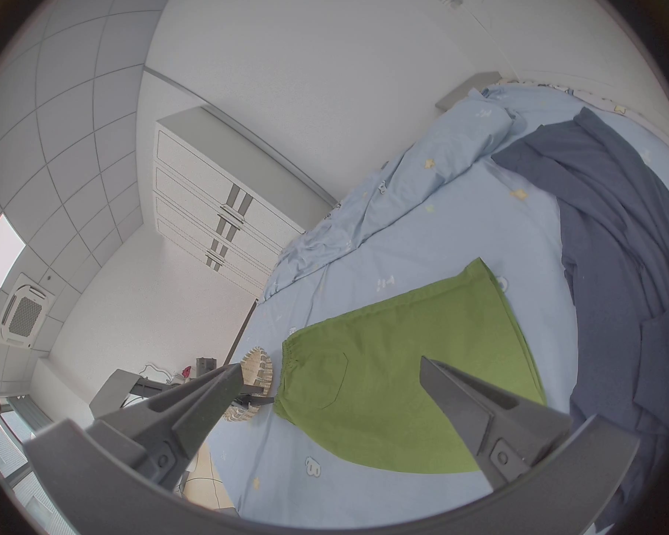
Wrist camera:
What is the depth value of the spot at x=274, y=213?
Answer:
approx. 1.37 metres
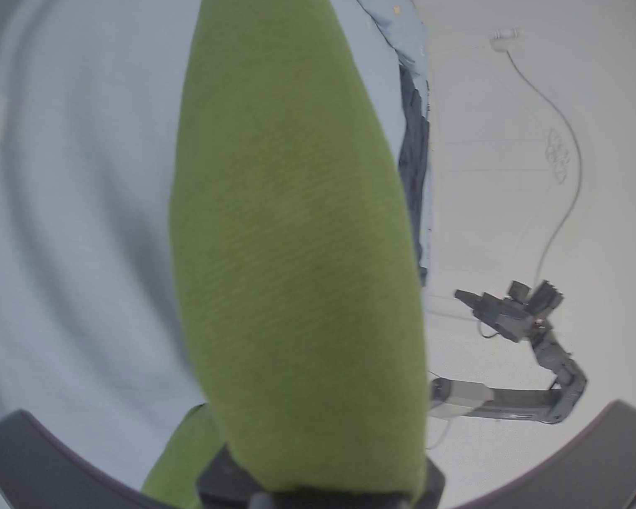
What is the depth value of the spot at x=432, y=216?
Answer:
approx. 0.85 metres
